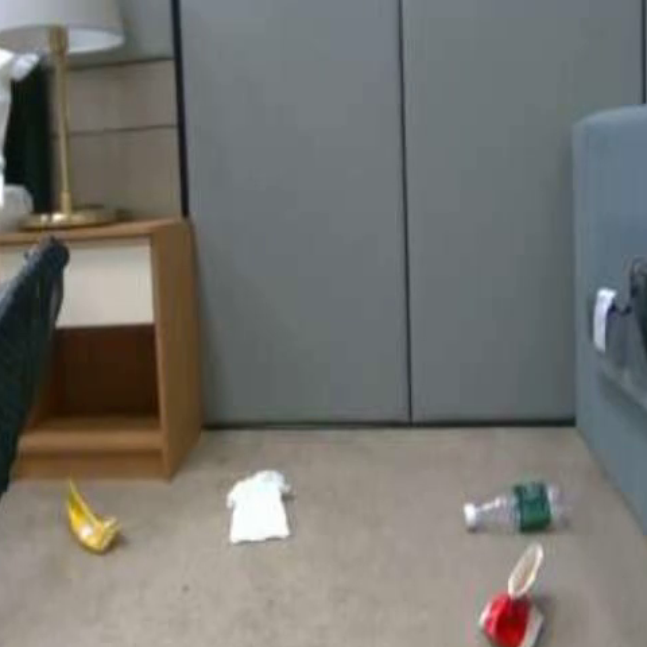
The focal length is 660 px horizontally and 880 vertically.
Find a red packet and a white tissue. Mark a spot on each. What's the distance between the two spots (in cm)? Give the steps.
Red packet: pixel (515, 608), depth: about 87.9 cm
White tissue: pixel (258, 507), depth: about 129.2 cm
Offset across the image: about 37.2 cm
Depth offset = 129.2 - 87.9 = 41.3 cm
Straight-line distance = sqrt(offset across the image^2 + depth offset^2) = sqrt(37.2^2 + 41.3^2) = 55.6 cm
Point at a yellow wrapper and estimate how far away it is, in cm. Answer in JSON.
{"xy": [92, 519], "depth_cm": 122.9}
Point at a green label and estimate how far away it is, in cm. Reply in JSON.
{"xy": [534, 507], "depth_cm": 117.1}
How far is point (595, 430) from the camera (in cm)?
142.2
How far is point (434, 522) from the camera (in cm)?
123.8
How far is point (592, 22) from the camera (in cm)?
155.1
